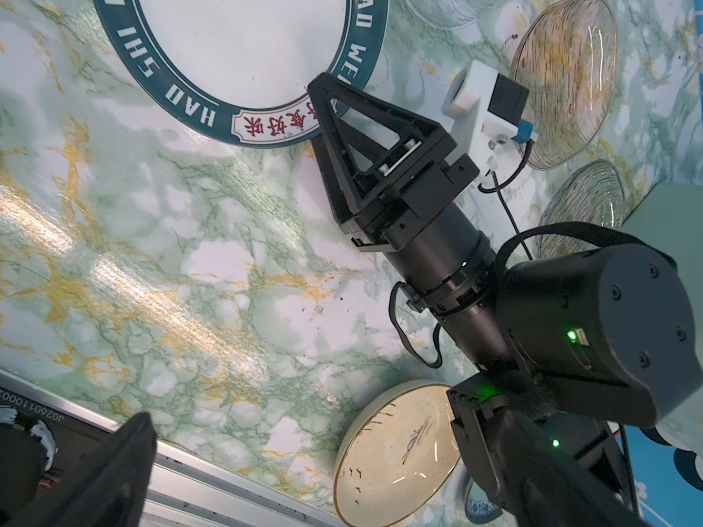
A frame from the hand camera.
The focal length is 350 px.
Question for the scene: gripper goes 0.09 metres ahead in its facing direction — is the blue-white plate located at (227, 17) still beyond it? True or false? True
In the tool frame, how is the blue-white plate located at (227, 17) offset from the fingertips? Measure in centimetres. It's 6 centimetres left, 10 centimetres up and 20 centimetres forward in the gripper's frame.
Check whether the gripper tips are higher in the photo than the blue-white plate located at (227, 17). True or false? False.
